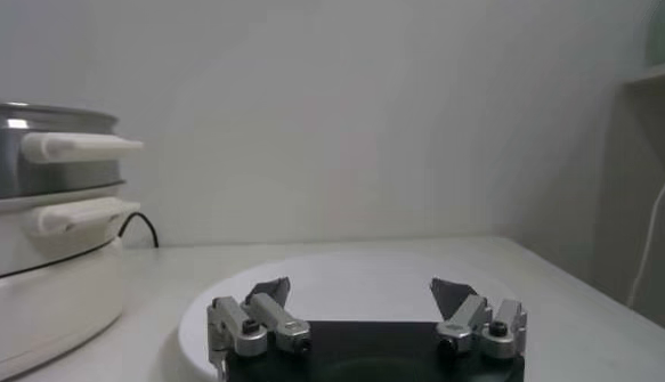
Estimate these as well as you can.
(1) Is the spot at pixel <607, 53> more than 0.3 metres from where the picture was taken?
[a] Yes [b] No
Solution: a
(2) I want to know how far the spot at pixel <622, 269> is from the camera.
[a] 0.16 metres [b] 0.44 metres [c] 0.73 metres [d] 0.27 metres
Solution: c
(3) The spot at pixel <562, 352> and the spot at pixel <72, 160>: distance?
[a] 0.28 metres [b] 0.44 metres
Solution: b
